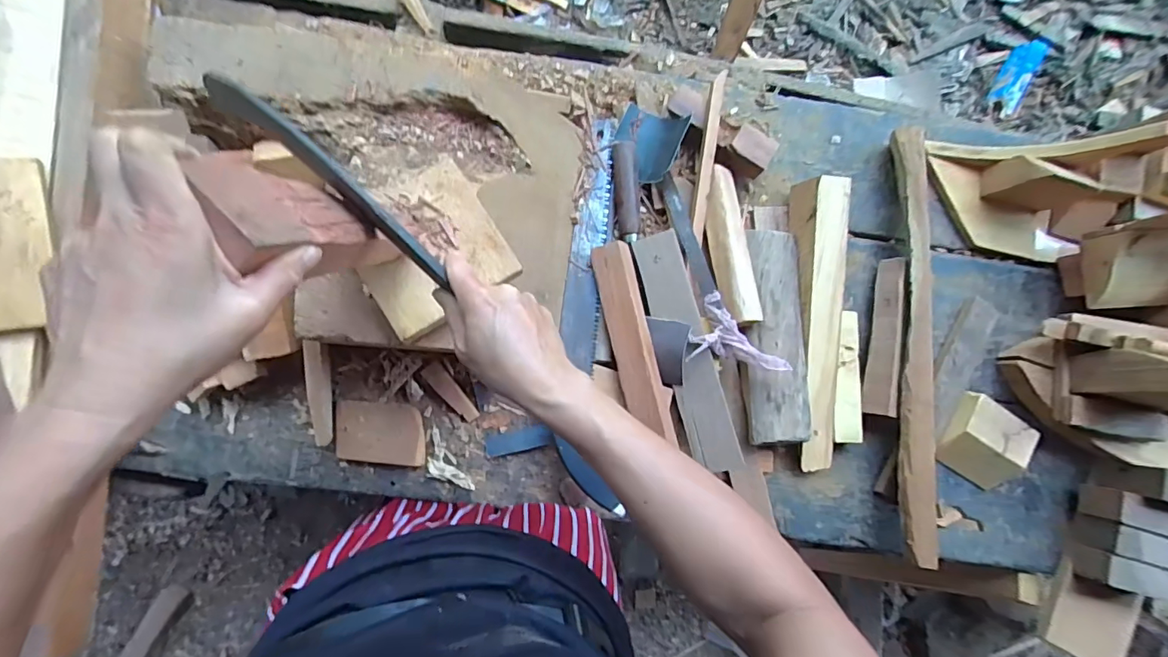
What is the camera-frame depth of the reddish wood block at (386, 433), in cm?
63.8
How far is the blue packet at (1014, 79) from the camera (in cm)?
131.1
